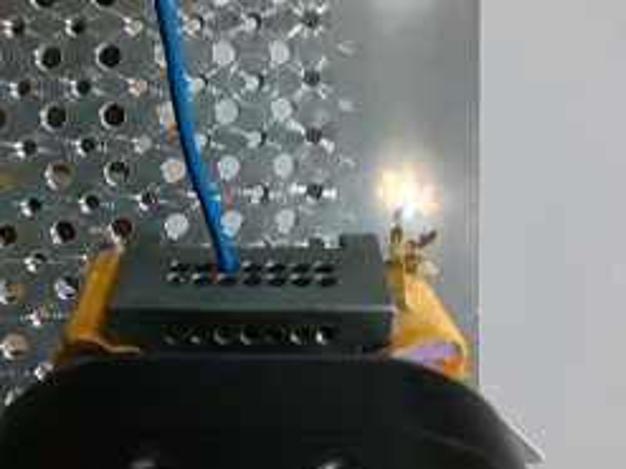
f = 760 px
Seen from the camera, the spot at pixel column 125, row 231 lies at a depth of 26.9 cm.
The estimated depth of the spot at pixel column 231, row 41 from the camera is 27.0 cm.
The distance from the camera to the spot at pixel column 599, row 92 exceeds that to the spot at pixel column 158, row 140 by 4.7 cm.
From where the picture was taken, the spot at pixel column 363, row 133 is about 28.6 cm away.
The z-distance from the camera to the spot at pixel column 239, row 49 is 27.0 cm.
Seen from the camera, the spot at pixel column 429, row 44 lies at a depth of 29.0 cm.
